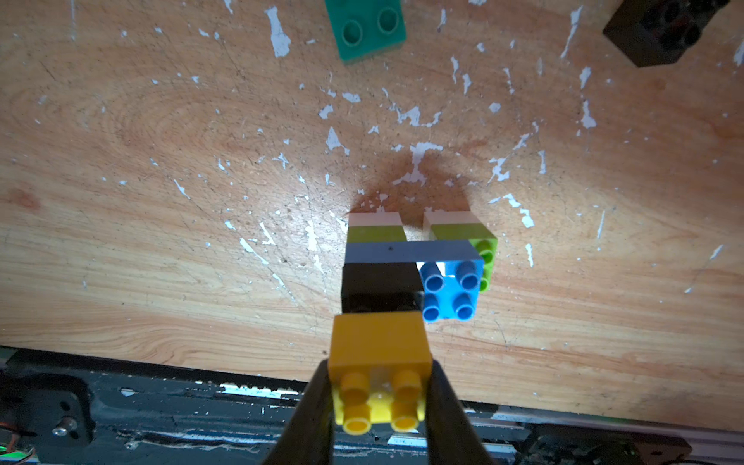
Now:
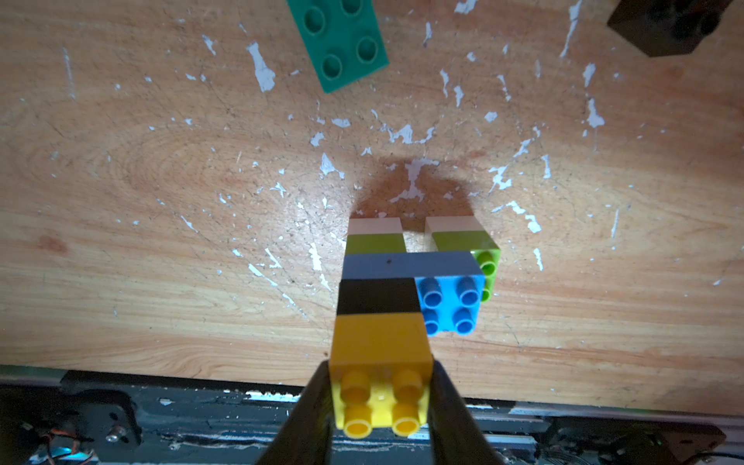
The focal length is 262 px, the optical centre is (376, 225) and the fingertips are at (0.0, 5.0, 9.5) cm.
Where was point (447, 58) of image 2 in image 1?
[459, 46]
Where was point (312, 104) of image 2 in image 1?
[325, 75]
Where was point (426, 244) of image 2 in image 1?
[425, 235]
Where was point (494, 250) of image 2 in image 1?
[492, 240]
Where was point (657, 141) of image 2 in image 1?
[641, 147]
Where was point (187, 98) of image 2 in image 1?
[197, 54]
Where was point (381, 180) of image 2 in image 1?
[385, 161]
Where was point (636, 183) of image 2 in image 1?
[621, 186]
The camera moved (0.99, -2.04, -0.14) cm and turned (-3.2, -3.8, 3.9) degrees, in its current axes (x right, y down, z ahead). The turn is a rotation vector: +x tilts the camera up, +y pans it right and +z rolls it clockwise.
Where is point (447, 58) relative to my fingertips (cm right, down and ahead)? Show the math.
In image 1: (459, 46)
Lens distortion: small
Corrected for the turn = (459, 46) rotated by (3.2, 3.8, -3.9) degrees = (469, 13)
Parallax in y = 13 - 58 = -45 px
Pixels from centre = 13 - 225 = -212 px
Depth = (focal length * move down - pixels from centre * move ahead) / parallax = (262 * (-2.04) - (-212) * (-0.14)) / (-45) = (-534.48 - 29.68) / (-45) = -564.16 / (-45) = 12.5 cm
Right of the camera ~ 3.4 cm
Down from the camera ~ -7.5 cm
Offset = (right, down, depth) - fingertips = (3.4, -7.5, 12.5) - (0.0, 5.0, 9.5) = (3.4, -12.5, 3.0) cm
Between the fingers? no
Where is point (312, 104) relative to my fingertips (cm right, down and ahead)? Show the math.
In image 1: (325, 75)
Lens distortion: small
Corrected for the turn = (325, 75) rotated by (3.2, 3.8, -3.9) degrees = (331, 60)
Parallax in y = 60 - 104 = -44 px
Pixels from centre = 60 - 225 = -165 px
Depth = (focal length * move down - pixels from centre * move ahead) / parallax = (262 * (-2.04) - (-165) * (-0.14)) / (-44) = (-534.48 - 23.1) / (-44) = -557.58 / (-44) = 12.7 cm
Right of the camera ~ -3.1 cm
Down from the camera ~ -5.5 cm
Offset = (right, down, depth) - fingertips = (-3.1, -5.5, 12.7) - (0.0, 5.0, 9.5) = (-3.1, -10.5, 3.2) cm
Between the fingers? no
